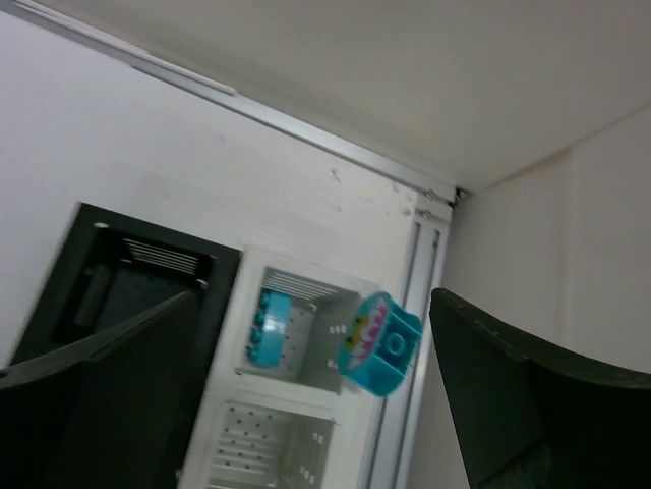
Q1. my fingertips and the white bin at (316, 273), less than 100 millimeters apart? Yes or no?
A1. no

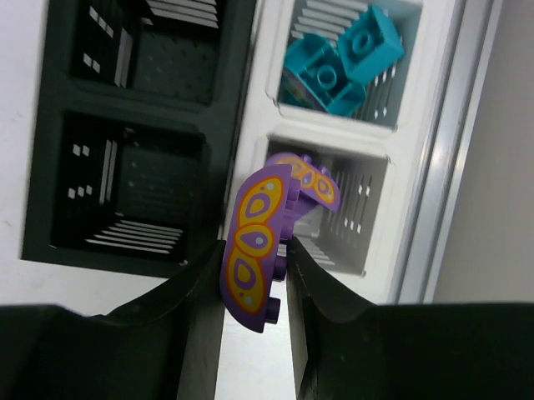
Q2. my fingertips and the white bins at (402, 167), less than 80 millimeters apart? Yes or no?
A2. no

